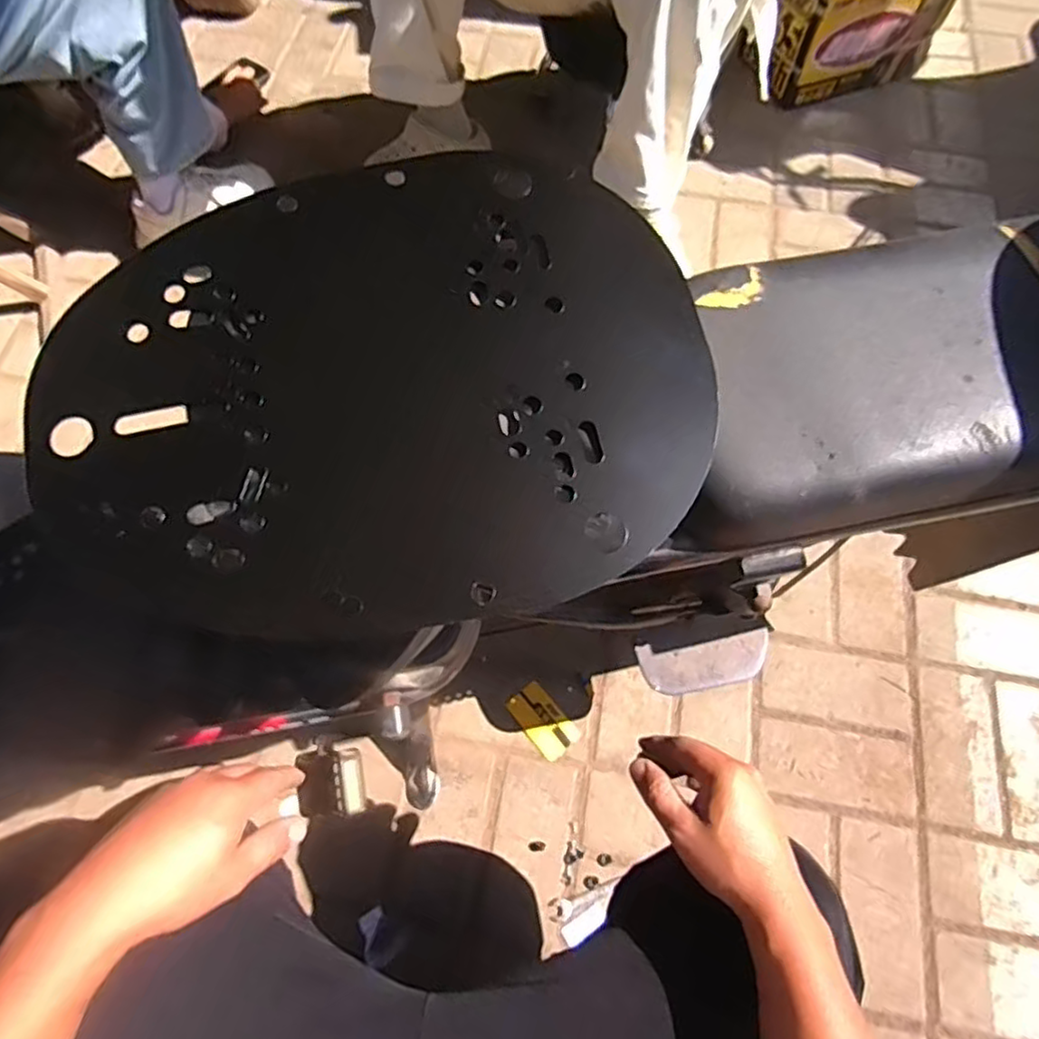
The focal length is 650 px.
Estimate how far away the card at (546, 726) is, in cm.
81.2
